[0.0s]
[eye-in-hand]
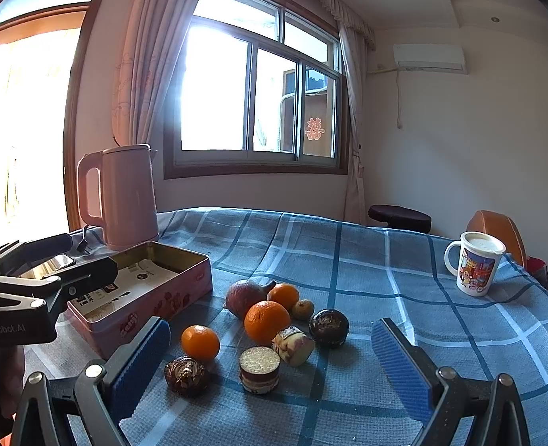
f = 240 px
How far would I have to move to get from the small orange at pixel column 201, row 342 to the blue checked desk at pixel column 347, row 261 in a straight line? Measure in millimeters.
About 319 millimeters.
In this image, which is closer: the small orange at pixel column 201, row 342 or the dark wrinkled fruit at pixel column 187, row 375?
The dark wrinkled fruit.
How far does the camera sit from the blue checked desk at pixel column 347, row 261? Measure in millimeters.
About 438 millimeters.
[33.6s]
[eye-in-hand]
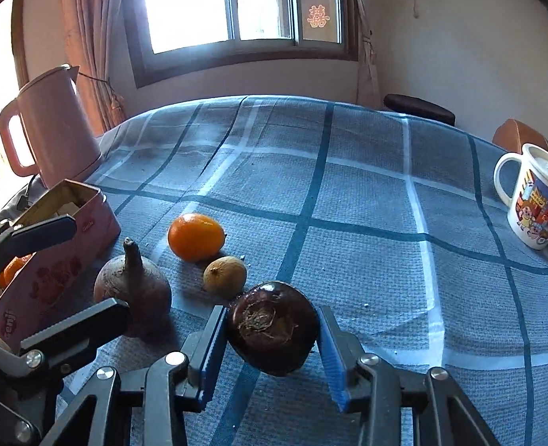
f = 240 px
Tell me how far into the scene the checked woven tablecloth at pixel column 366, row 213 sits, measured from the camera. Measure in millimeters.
About 205 millimeters.
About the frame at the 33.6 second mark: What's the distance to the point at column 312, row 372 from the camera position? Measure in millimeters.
About 110 millimeters.
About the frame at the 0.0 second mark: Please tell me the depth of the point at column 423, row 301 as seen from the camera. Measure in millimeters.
About 315 millimeters.
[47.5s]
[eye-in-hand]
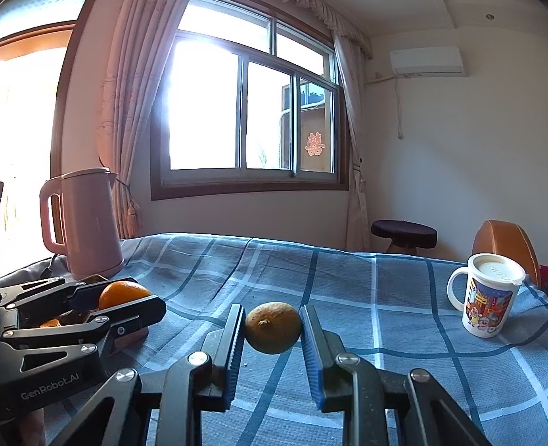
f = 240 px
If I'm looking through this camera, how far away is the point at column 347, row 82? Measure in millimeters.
About 1981 millimeters.
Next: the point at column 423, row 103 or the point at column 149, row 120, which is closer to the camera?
The point at column 149, row 120.
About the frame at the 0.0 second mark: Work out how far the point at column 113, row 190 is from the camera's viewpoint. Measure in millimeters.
About 441 millimeters.
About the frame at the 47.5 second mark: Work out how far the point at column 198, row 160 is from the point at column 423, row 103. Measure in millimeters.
About 2157 millimeters.
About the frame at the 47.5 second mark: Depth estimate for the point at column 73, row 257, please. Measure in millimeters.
About 383 millimeters.
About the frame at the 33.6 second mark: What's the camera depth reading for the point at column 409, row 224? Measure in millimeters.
About 190 millimeters.
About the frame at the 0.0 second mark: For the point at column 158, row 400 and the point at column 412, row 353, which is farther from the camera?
The point at column 158, row 400.
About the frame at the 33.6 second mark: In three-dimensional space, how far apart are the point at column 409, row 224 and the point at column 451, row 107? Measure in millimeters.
About 2260 millimeters.
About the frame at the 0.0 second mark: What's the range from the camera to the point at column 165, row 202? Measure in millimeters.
About 1230 millimeters.
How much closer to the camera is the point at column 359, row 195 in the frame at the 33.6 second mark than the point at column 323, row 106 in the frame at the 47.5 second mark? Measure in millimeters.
1948 millimeters.
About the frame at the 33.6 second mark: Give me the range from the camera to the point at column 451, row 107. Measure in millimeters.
About 1555 millimeters.
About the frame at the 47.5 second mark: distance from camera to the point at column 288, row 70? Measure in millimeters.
About 1729 millimeters.
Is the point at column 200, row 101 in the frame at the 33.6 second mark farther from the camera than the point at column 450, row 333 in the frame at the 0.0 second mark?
Yep.
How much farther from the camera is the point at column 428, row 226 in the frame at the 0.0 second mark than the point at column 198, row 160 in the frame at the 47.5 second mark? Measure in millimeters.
374 millimeters.
